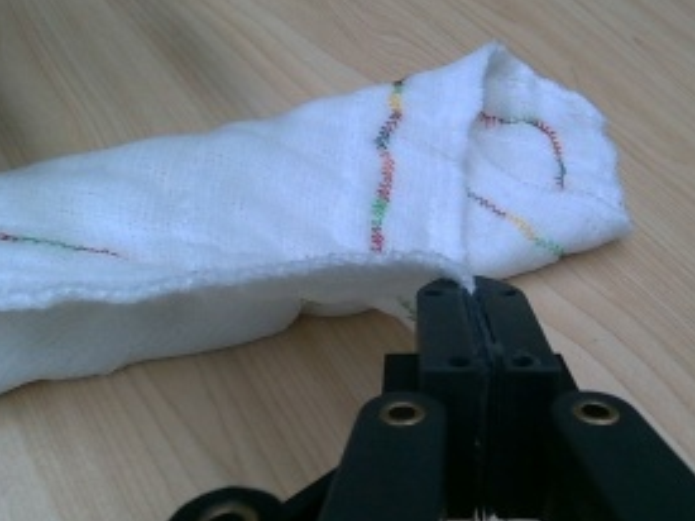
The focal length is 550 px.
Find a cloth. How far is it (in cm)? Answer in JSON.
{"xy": [89, 264], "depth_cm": 12.8}
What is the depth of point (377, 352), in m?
0.172
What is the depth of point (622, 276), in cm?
21.1
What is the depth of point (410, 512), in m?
0.054
